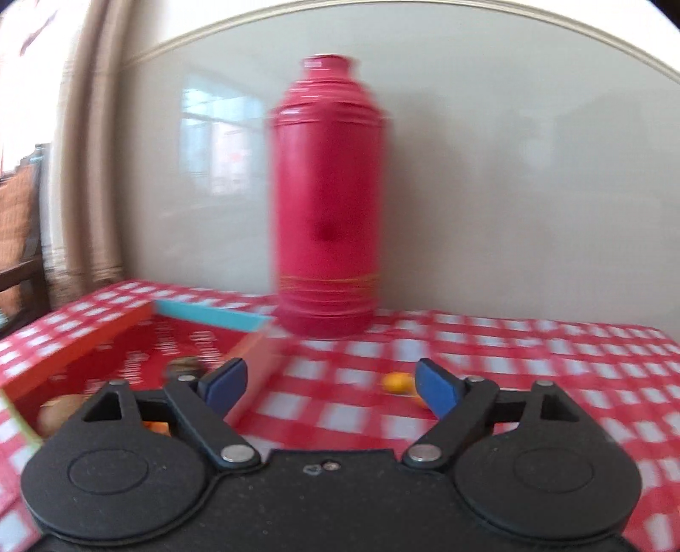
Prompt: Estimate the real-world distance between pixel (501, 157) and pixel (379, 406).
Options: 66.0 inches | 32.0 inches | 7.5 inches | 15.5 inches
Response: 15.5 inches

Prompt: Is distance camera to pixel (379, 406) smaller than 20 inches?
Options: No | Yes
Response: Yes

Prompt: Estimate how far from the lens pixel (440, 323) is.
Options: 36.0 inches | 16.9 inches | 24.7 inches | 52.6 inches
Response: 16.9 inches

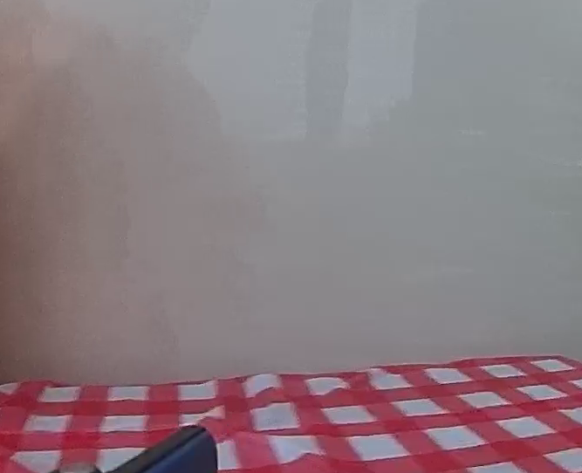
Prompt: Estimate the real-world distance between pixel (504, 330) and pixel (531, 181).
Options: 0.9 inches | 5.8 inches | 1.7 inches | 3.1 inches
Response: 5.8 inches

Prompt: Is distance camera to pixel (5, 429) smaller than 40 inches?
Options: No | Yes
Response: Yes

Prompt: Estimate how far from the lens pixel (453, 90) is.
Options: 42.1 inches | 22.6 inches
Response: 22.6 inches

